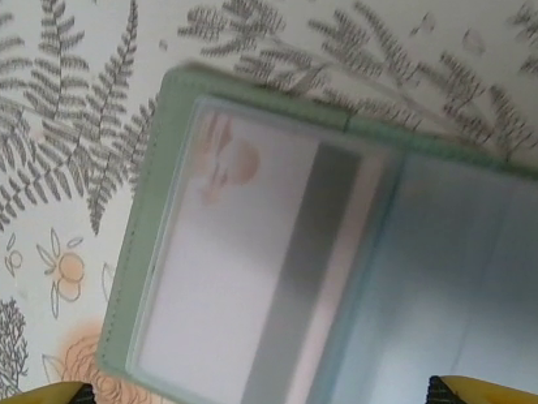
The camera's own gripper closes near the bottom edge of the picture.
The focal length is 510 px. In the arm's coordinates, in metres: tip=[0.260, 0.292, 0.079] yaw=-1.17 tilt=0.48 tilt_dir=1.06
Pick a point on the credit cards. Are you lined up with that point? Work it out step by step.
Credit cards: pixel (239, 273)
Spot straight below the gripper: (318, 317)
Error right in the picture ≈ -0.024 m
Error up in the picture ≈ 0.012 m
Picture right, in the arm's axes = (cos(yaw), sin(yaw)) = (cos(-1.17), sin(-1.17)) = (0.390, -0.921)
Picture up, in the arm's axes = (-sin(yaw), cos(yaw)) = (0.921, 0.390)
Move = error right × picture right + error up × picture up = -0.024 × (0.390, -0.921) + 0.012 × (0.921, 0.390) = (0.002, 0.027) m
Target = tip + move = (0.260, 0.292) + (0.002, 0.027) = (0.262, 0.319) m
Distance to move = √(0.002² + 0.027²) = 0.027 m
Lined up (within 0.02 m)? 0.027 ≥ 0.02, so no
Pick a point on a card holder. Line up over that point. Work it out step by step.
Card holder: pixel (486, 287)
Spot straight below the gripper: (318, 317)
Error right in the picture ≈ 0.044 m
Error up in the picture ≈ 0.012 m
Picture right, in the arm's axes = (cos(yaw), sin(yaw)) = (cos(-1.17), sin(-1.17)) = (0.390, -0.921)
Picture up, in the arm's axes = (-sin(yaw), cos(yaw)) = (0.921, 0.390)
Move = error right × picture right + error up × picture up = 0.044 × (0.390, -0.921) + 0.012 × (0.921, 0.390) = (0.028, -0.036) m
Target = tip + move = (0.260, 0.292) + (0.028, -0.036) = (0.288, 0.256) m
Distance to move = √(0.028² + (-0.036)²) = 0.046 m
Lined up to begin with (within 0.02 m)? 0.046 ≥ 0.02, so no
